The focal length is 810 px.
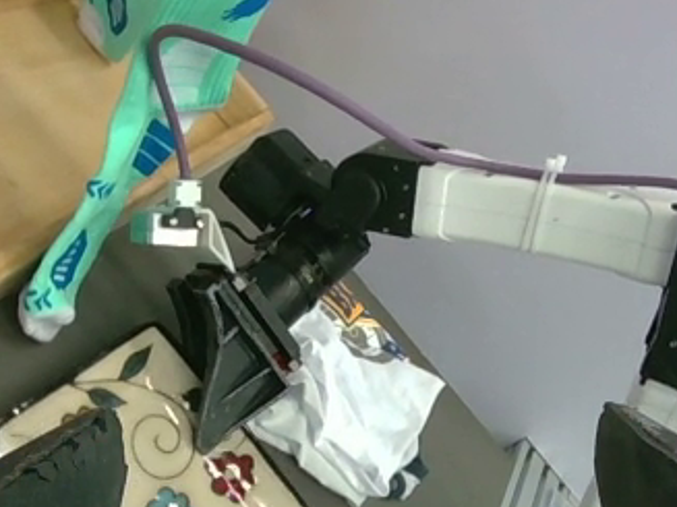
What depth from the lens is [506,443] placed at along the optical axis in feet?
3.241

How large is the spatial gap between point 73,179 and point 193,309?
180 millimetres

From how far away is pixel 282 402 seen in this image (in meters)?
0.671

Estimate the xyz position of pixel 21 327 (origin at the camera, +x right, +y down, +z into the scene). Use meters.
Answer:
(-0.224, 0.053, 0.571)

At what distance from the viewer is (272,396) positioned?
59.1 cm

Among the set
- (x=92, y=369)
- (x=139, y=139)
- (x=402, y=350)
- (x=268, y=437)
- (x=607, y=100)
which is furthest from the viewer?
(x=402, y=350)

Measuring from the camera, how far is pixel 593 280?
0.882 metres

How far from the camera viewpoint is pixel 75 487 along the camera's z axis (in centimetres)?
12.3

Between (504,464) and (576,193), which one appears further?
(504,464)

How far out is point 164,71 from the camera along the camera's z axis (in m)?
0.492

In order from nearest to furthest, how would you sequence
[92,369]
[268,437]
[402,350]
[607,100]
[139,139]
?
1. [139,139]
2. [92,369]
3. [268,437]
4. [607,100]
5. [402,350]

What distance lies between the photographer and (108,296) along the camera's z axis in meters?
0.646

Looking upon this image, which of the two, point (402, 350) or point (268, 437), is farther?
point (402, 350)

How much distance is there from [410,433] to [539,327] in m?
0.250

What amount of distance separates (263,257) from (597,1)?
0.427 m

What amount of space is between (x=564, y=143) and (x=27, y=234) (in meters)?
0.530

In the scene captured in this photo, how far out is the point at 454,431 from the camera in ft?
2.896

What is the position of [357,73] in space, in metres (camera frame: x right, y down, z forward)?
(0.021, -0.196, 0.905)

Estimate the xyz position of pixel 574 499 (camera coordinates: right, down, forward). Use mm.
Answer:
(294, 307, 980)

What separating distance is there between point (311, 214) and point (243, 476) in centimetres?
20.6

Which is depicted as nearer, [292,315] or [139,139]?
[139,139]

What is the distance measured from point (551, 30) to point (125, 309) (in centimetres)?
49.1

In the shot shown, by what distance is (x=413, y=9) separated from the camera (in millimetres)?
858
